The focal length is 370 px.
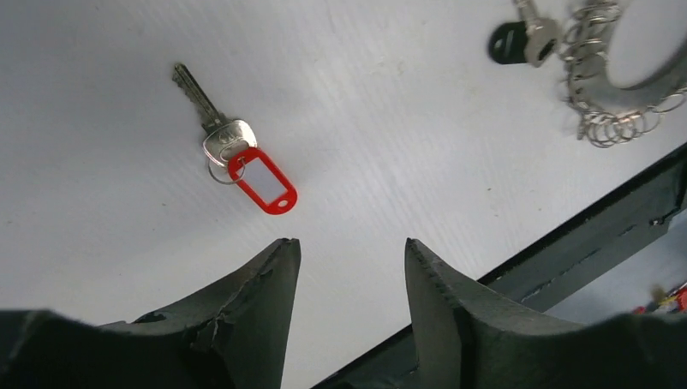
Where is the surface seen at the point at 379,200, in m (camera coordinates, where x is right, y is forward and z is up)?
(0.023, 0.245, -0.004)

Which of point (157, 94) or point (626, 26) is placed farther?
point (626, 26)

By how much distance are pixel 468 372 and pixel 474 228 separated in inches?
9.79

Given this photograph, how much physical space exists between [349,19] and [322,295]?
0.189m

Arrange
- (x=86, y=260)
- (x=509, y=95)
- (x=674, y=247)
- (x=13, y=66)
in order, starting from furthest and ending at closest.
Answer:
(x=674, y=247) → (x=509, y=95) → (x=86, y=260) → (x=13, y=66)

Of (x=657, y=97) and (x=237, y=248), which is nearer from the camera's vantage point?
(x=237, y=248)

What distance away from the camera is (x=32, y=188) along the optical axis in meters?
0.168

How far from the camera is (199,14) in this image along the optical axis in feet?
0.505

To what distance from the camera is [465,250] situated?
0.311 metres

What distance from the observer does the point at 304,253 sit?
0.248 metres

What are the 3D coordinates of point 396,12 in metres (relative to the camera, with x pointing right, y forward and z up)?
(0.026, 0.181, 0.089)

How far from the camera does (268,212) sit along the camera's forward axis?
21.8 cm

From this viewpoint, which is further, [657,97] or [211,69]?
[657,97]

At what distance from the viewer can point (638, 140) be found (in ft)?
1.025

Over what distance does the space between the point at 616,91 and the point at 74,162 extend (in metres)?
0.341

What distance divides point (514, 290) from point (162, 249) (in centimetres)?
34.2

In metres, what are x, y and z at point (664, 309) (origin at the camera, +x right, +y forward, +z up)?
(0.545, 0.606, -0.196)

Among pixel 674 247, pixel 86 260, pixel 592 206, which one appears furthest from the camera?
pixel 674 247

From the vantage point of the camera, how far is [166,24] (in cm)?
15.2

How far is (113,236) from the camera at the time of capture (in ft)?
0.637

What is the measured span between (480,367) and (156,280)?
0.208 m

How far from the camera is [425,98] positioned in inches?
8.44

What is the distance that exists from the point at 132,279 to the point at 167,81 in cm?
11.7
